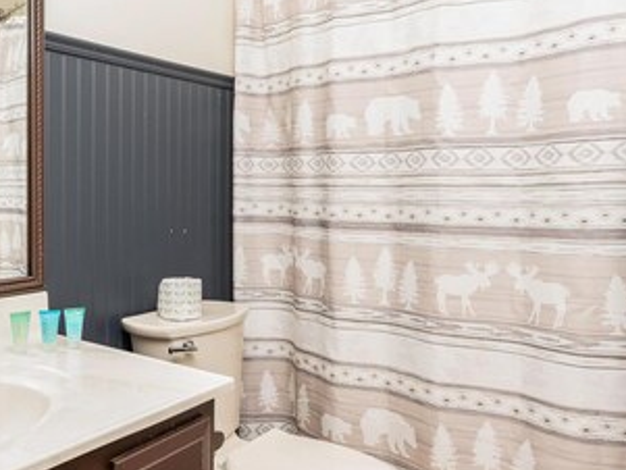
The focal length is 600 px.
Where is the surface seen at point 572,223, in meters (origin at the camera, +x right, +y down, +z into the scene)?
(0.58, -0.03, 1.56)

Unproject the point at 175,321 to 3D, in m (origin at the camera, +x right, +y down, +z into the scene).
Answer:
(-0.37, 0.23, 1.56)

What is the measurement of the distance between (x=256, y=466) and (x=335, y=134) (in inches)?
36.4

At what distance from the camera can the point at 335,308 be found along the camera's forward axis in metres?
1.81

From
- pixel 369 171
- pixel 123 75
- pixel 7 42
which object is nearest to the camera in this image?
pixel 7 42

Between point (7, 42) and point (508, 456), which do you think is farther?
point (508, 456)

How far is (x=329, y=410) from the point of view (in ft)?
6.10

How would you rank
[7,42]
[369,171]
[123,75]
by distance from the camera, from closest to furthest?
[7,42] < [123,75] < [369,171]

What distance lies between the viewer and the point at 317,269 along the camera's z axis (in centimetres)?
188

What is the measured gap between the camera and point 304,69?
1845 millimetres

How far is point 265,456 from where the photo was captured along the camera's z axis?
156 cm

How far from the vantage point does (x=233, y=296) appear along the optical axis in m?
1.98

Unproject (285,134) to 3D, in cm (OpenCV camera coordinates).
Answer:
(-10, -32, 192)

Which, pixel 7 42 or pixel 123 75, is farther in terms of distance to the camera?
pixel 123 75

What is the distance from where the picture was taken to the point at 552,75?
1.55 meters

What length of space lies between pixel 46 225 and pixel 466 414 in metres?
1.16

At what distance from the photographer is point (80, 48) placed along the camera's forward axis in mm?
1342

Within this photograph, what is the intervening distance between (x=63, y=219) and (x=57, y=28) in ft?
1.50

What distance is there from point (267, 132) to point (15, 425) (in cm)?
122

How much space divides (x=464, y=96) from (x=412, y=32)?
0.75 feet

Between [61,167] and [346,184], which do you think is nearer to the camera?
[61,167]

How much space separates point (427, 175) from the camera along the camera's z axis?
1688 mm

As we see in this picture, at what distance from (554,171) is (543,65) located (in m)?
0.25
